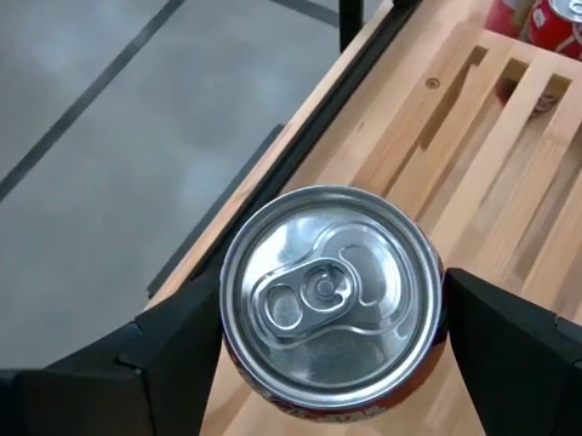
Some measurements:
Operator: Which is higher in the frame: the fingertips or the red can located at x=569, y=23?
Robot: the red can located at x=569, y=23
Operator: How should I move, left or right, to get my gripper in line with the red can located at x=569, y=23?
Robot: right
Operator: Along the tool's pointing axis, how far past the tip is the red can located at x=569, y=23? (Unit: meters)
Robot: approximately 0.252m
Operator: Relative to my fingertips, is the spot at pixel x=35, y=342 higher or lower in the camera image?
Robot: lower
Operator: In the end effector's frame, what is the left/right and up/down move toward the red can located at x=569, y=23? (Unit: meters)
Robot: right 0.207m / up 0.098m
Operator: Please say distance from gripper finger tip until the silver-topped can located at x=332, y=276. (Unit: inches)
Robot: approximately 0.6in
